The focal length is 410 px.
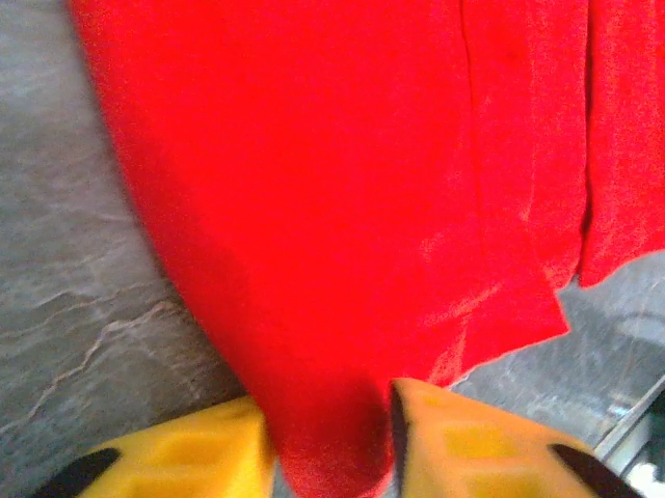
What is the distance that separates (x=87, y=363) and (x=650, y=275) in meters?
0.293

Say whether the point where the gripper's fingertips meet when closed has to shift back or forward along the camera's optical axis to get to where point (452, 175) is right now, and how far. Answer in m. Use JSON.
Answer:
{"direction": "forward", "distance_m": 0.022}

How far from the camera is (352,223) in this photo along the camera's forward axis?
0.319 ft

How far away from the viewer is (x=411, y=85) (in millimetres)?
104

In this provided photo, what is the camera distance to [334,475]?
0.311ft

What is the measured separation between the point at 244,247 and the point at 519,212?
0.097 metres

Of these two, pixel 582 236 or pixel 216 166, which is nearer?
pixel 216 166

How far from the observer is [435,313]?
11.6 centimetres

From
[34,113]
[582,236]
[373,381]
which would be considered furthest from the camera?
[582,236]

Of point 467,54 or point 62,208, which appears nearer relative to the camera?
point 62,208

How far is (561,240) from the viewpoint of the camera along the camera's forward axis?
0.160m

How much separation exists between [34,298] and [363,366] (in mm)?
68

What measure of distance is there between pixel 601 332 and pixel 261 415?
8.09 inches

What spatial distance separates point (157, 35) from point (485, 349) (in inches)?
4.87

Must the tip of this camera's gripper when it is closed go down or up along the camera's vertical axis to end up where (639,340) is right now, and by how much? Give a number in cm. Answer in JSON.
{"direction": "down", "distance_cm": 2.1}

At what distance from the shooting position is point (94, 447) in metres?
0.076

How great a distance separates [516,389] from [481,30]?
135 millimetres

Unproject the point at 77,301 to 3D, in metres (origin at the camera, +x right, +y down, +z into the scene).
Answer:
(-0.044, 0.009, 0.071)

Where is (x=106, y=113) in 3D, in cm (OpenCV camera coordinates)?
(-3.8, -2.3, 6.9)

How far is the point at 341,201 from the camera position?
9.5cm

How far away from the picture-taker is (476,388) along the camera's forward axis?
0.149m

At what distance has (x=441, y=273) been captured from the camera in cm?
11.6

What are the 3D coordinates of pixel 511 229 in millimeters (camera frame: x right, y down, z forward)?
(61, -7, 134)

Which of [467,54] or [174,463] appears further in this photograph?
[467,54]

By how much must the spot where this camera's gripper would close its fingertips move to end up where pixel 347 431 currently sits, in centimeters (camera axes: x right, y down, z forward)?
(0.3, 0.7, 0.1)

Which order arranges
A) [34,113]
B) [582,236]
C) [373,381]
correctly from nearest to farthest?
[34,113], [373,381], [582,236]

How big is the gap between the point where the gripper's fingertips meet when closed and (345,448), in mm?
12
